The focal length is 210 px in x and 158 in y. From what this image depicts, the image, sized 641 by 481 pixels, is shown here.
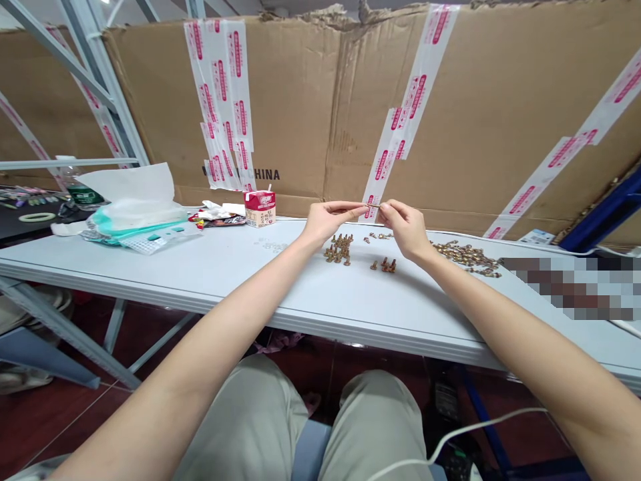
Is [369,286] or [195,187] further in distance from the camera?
[195,187]

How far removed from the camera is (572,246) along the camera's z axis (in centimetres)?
51.9

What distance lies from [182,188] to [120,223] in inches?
12.55

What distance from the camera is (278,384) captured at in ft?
1.458

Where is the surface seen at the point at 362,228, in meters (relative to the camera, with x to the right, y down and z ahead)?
(0.105, -0.041, 0.535)

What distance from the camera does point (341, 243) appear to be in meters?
0.439

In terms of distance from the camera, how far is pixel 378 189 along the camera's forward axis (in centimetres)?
52.0

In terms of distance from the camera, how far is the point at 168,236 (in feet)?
1.211

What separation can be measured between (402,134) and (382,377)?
696 mm

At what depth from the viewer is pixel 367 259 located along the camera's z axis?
0.388 meters

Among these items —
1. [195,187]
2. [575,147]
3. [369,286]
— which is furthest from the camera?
[195,187]

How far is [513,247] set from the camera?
49.9cm

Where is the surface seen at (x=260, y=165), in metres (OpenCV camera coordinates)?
(-0.156, -0.254, 0.524)

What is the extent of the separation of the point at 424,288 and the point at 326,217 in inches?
8.00

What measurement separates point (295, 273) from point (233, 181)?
453 mm

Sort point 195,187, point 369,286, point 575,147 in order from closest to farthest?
point 369,286 → point 575,147 → point 195,187

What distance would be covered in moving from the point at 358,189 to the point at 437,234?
23.9 centimetres

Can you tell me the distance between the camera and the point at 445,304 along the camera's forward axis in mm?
287

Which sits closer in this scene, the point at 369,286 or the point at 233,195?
the point at 369,286

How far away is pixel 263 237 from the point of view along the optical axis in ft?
1.484

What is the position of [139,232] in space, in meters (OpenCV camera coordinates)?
(-0.326, -0.020, 0.358)

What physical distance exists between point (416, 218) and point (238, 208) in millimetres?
453
